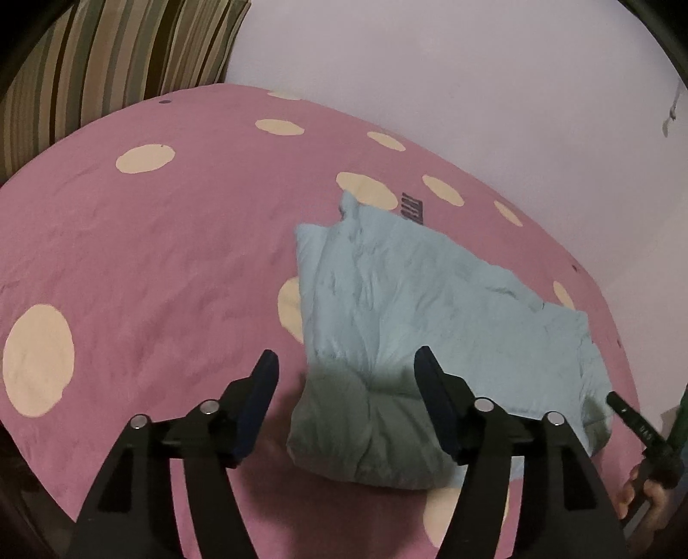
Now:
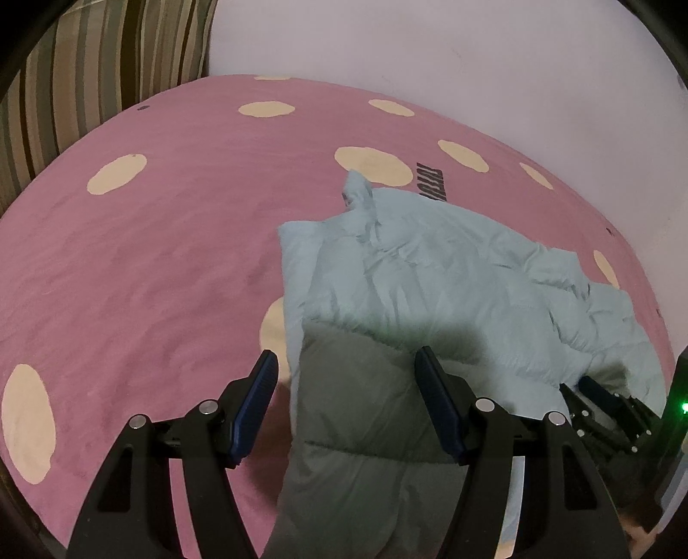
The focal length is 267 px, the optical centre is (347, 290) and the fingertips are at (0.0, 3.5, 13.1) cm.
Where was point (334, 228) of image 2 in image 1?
[336, 234]
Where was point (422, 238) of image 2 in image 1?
[407, 253]
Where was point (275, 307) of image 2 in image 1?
[290, 283]
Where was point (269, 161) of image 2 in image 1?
[282, 174]
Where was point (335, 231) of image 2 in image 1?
[337, 233]
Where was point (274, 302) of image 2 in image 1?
[289, 279]
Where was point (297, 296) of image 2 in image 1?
[309, 282]
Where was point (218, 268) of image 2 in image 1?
[243, 249]
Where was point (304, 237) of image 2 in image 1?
[314, 237]
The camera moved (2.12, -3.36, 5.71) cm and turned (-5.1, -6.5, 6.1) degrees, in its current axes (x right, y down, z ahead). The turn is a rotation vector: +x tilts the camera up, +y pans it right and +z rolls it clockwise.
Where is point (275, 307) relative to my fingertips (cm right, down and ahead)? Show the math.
Match in image 1: (290, 283)
Lens distortion: small
Without the rotation = (290, 283) rotated by (5.1, 6.5, -6.1) degrees = (319, 264)
Parallax in x = 319 - 275 = 44 px
Pixels from centre = 319 - 347 = -28 px
Depth = (focal length * move right - pixels from centre * move ahead) / parallax = (267 * 2.12 - (-28) * 5.71) / 44 = (566.04 - (-159.88)) / 44 = 725.92 / 44 = 16.5 cm
Right of the camera ~ -4.6 cm
Down from the camera ~ 1.1 cm
Offset = (right, down, depth) - fingertips = (-4.6, 1.1, 16.5) - (0.0, 3.5, 13.1) = (-4.6, -2.4, 3.4) cm
Between the fingers? no
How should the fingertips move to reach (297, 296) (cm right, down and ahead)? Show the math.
Match in image 1: (309, 282)
Lens distortion: small
Without the rotation = (309, 282) rotated by (5.1, 6.5, -6.1) degrees = (337, 261)
Parallax in x = 337 - 297 = 40 px
Pixels from centre = 337 - 347 = -10 px
Depth = (focal length * move right - pixels from centre * move ahead) / parallax = (267 * 2.12 - (-10) * 5.71) / 40 = (566.04 - (-57.1)) / 40 = 623.14 / 40 = 15.6 cm
Right of the camera = (x - centre x) * depth / focal length = (297 - 347) * 15.6 / 267 = -2.9 cm
Down from the camera = (y - centre y) * depth / focal length = (296 - 290) * 15.6 / 267 = 0.4 cm
Offset = (right, down, depth) - fingertips = (-2.9, 0.4, 15.6) - (0.0, 3.5, 13.1) = (-2.9, -3.1, 2.5) cm
Between the fingers? no
